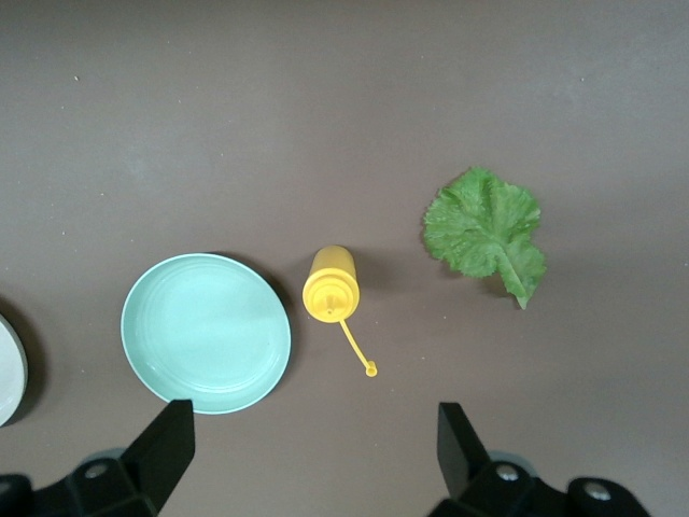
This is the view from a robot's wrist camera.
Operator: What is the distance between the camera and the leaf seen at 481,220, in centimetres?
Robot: 46.1 cm
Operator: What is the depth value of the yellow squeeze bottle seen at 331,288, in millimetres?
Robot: 336 mm
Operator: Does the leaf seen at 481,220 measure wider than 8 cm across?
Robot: Yes
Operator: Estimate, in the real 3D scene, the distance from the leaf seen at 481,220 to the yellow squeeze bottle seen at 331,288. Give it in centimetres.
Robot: 21.5 cm
